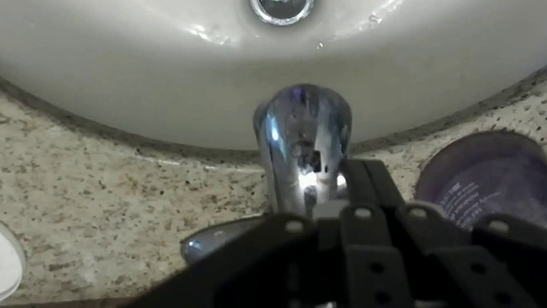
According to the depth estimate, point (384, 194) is 14.2 centimetres from the camera.
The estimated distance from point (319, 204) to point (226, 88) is 12.7 centimetres.
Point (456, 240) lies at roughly 11.7 centimetres from the camera.
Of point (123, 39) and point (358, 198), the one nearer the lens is point (358, 198).
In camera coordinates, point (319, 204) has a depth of 19.8 centimetres.
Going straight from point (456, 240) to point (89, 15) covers 24.1 centimetres.
